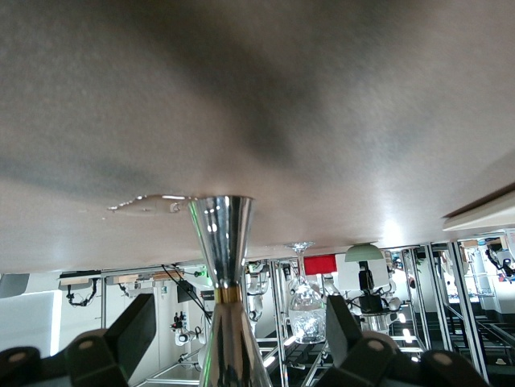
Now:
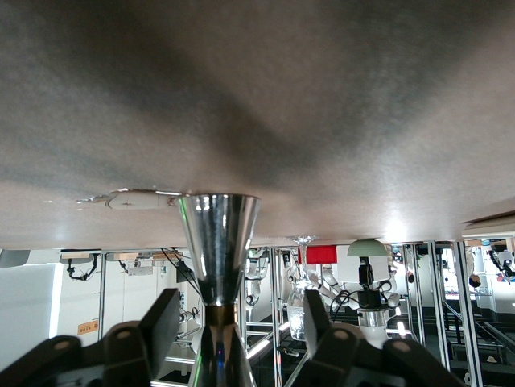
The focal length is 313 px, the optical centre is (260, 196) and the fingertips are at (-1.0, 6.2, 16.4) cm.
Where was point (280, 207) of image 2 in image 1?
[276, 209]
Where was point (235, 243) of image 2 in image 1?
[236, 236]
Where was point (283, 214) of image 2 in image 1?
[279, 217]
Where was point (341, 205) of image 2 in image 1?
[334, 203]
